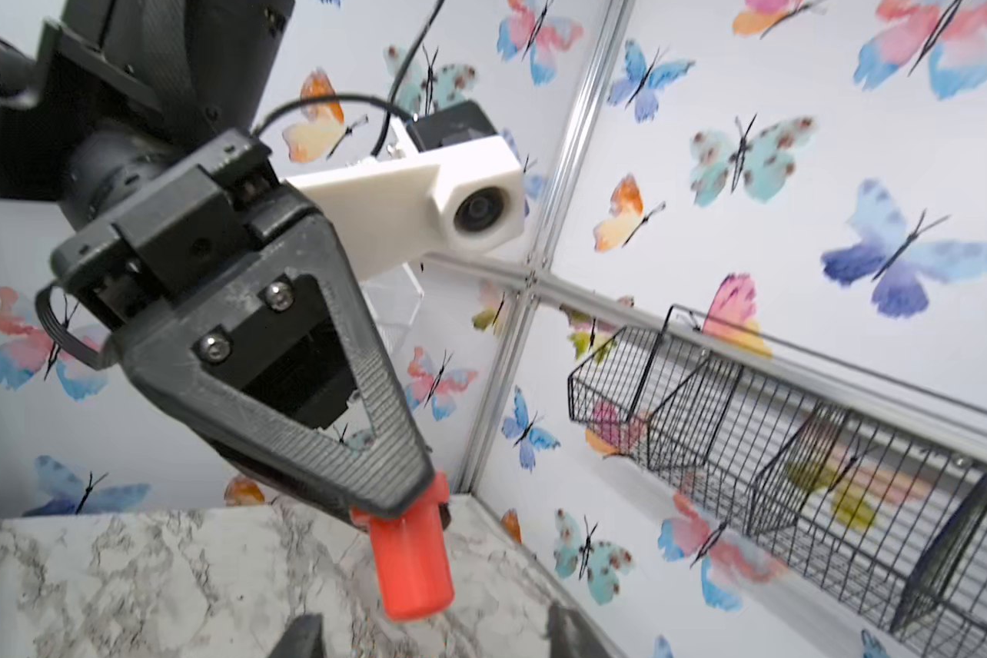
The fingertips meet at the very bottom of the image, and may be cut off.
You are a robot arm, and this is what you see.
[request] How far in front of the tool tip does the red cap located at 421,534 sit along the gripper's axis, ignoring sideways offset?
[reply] 0.017 meters
